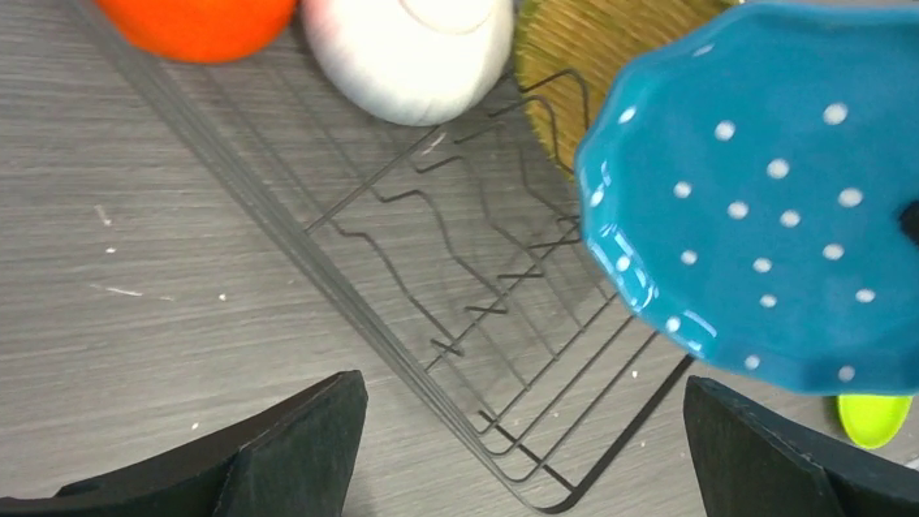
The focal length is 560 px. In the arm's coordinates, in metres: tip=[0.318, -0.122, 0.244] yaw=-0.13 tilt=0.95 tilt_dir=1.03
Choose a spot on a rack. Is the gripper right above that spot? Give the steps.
Rack: at (480, 305)
Going straight down, the gripper lands at: (343, 334)
Offset right in the image ≈ 0.094 m
Offset up in the image ≈ 0.017 m
Image right, in the arm's axes = (cos(yaw), sin(yaw)) = (cos(-0.13), sin(-0.13)) = (0.992, -0.130)
Image up, in the arm's axes = (-sin(yaw), cos(yaw)) = (0.130, 0.992)
Move = offset right × image right + offset up × image up = 0.094 × (0.992, -0.130) + 0.017 × (0.130, 0.992) = (0.095, 0.005) m
New position = tip + move = (0.318, -0.122) + (0.095, 0.005) = (0.413, -0.117) m
Distance to move = √(0.095² + 0.005²) = 0.095 m
Lined up (within 0.02 m)? 0.095 ≥ 0.02, so no
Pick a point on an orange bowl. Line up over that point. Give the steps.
Orange bowl: at (197, 31)
Going straight down, the gripper lands at: (343, 334)
Offset right in the image ≈ -0.077 m
Offset up in the image ≈ 0.146 m
Image right, in the arm's axes = (cos(yaw), sin(yaw)) = (cos(-0.13), sin(-0.13)) = (0.992, -0.130)
Image up, in the arm's axes = (-sin(yaw), cos(yaw)) = (0.130, 0.992)
Move = offset right × image right + offset up × image up = -0.077 × (0.992, -0.130) + 0.146 × (0.130, 0.992) = (-0.057, 0.155) m
New position = tip + move = (0.318, -0.122) + (-0.057, 0.155) = (0.261, 0.033) m
Distance to move = √((-0.057)² + 0.155²) = 0.165 m
Lined up to begin with (within 0.02 m)? 0.165 ≥ 0.02, so no
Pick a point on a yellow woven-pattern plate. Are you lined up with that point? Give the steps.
Yellow woven-pattern plate: at (587, 35)
Going straight down, the gripper lands at: (343, 334)
Offset right in the image ≈ 0.117 m
Offset up in the image ≈ 0.174 m
Image right, in the arm's axes = (cos(yaw), sin(yaw)) = (cos(-0.13), sin(-0.13)) = (0.992, -0.130)
Image up, in the arm's axes = (-sin(yaw), cos(yaw)) = (0.130, 0.992)
Move = offset right × image right + offset up × image up = 0.117 × (0.992, -0.130) + 0.174 × (0.130, 0.992) = (0.139, 0.157) m
New position = tip + move = (0.318, -0.122) + (0.139, 0.157) = (0.457, 0.035) m
Distance to move = √(0.139² + 0.157²) = 0.210 m
Lined up (within 0.02 m)? 0.210 ≥ 0.02, so no
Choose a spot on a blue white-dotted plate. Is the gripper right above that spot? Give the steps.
Blue white-dotted plate: at (814, 116)
Going straight down, the gripper lands at: (343, 334)
Offset right in the image ≈ 0.122 m
Offset up in the image ≈ 0.091 m
Image right, in the arm's axes = (cos(yaw), sin(yaw)) = (cos(-0.13), sin(-0.13)) = (0.992, -0.130)
Image up, in the arm's axes = (-sin(yaw), cos(yaw)) = (0.130, 0.992)
Move = offset right × image right + offset up × image up = 0.122 × (0.992, -0.130) + 0.091 × (0.130, 0.992) = (0.133, 0.074) m
New position = tip + move = (0.318, -0.122) + (0.133, 0.074) = (0.451, -0.048) m
Distance to move = √(0.133² + 0.074²) = 0.152 m
Lined up (within 0.02 m)? 0.152 ≥ 0.02, so no
